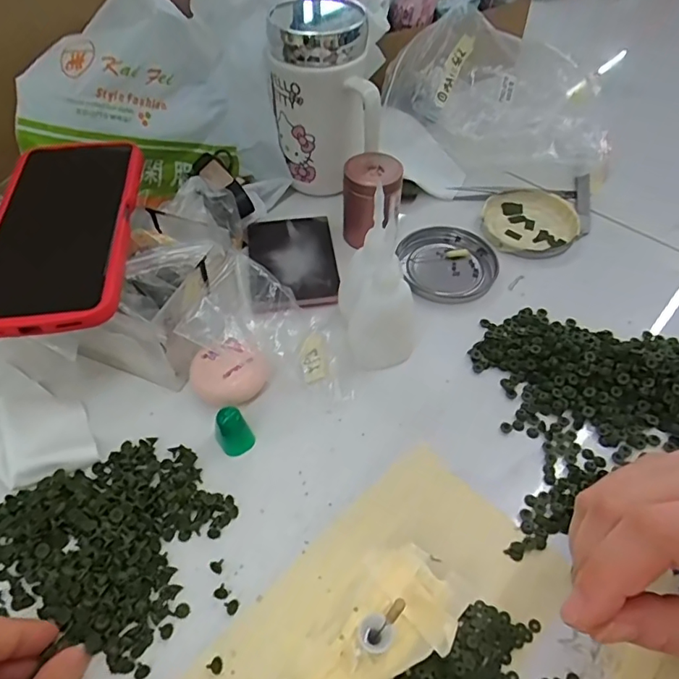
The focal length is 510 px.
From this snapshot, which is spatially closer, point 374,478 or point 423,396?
point 374,478

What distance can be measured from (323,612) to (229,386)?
0.138m

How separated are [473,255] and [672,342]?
0.512 feet

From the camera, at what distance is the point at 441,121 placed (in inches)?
18.40

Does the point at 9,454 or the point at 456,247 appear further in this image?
the point at 456,247

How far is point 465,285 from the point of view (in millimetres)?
401

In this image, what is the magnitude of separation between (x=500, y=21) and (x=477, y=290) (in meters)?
0.352

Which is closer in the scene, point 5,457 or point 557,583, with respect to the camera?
point 557,583

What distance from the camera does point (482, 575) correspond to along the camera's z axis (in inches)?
10.61

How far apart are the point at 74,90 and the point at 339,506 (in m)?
0.345

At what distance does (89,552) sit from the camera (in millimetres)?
265

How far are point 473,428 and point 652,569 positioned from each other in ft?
0.523

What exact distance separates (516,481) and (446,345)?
4.07 inches

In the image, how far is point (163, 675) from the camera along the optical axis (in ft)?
0.792

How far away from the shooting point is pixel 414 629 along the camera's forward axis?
0.740 ft

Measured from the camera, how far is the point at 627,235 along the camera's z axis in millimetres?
440

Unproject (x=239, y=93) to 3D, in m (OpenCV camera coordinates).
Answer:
(-0.084, -0.208, 0.432)

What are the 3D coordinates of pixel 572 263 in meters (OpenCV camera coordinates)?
(0.190, -0.062, 0.419)

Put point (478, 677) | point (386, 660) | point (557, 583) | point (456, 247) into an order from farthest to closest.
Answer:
point (456, 247) > point (557, 583) > point (478, 677) > point (386, 660)

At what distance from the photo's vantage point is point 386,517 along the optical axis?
287 mm

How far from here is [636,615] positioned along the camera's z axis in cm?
17.7

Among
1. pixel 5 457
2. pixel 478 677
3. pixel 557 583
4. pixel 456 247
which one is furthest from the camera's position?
pixel 456 247

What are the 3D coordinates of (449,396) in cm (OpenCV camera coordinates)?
(7.2, 3.7, 33.8)
